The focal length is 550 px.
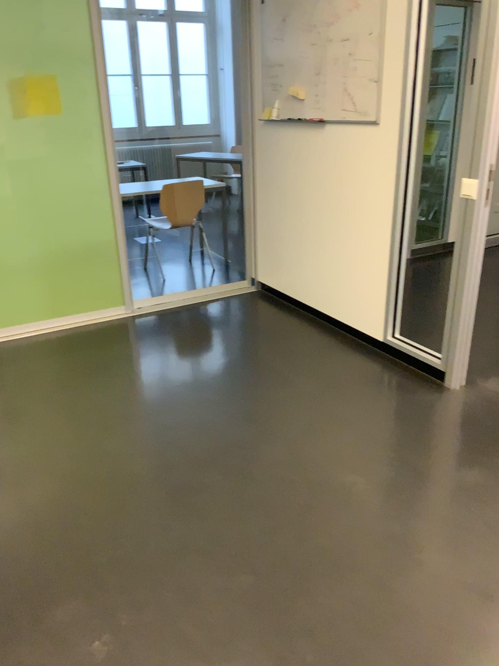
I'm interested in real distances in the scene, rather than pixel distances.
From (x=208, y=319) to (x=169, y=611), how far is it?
2.42 meters

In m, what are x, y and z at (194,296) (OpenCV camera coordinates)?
(-0.41, -0.23, 4.30)

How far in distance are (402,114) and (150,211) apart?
2.70m

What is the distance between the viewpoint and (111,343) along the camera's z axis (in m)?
3.56

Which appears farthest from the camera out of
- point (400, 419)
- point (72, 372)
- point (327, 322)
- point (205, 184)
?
point (205, 184)

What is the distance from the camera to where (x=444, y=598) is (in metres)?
1.70

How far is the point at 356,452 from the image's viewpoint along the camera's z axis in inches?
94.6

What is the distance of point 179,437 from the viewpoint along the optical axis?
2.56 m

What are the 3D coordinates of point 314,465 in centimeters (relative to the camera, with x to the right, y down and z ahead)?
(28, 59, 233)

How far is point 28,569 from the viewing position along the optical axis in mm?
1836

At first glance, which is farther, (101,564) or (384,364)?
(384,364)

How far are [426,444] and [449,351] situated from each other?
593mm

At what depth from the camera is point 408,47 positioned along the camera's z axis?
2689 mm

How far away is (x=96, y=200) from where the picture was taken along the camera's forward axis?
12.3 feet

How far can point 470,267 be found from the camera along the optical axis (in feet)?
8.65

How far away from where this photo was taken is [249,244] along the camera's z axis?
4402 millimetres

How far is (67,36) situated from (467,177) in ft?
8.19

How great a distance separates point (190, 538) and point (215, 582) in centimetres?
22

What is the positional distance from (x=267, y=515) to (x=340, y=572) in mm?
358

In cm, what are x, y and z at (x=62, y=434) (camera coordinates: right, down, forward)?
(-87, 51, 259)

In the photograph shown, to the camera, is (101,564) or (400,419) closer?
(101,564)

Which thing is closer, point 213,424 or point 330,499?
point 330,499

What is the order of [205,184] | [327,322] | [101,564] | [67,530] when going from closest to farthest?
[101,564] < [67,530] < [327,322] < [205,184]
